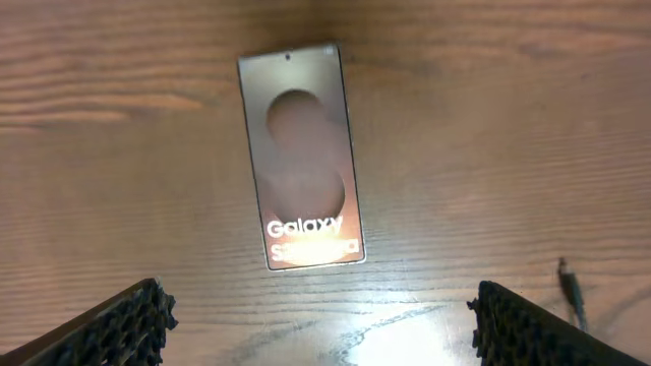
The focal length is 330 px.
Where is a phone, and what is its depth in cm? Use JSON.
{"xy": [290, 79], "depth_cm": 24.1}
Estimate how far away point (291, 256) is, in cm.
25.4
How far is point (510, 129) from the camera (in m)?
0.251
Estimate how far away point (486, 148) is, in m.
0.252
